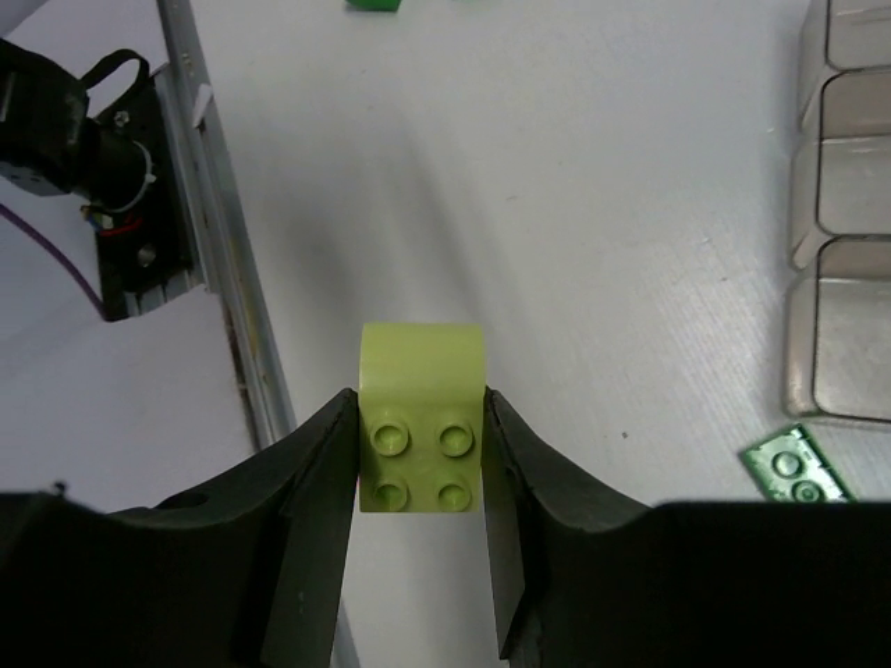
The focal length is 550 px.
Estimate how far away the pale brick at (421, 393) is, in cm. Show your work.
Physical size ~ 4.9 cm
Edges: (421, 324), (421, 511)
Apparent size = 511 - 324 = 187 px
Depth = focal length * physical size / apparent size = 550 * 4.9 / 187 = 14.4 cm
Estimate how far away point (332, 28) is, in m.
0.446
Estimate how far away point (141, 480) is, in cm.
43.3
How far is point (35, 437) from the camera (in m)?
0.491
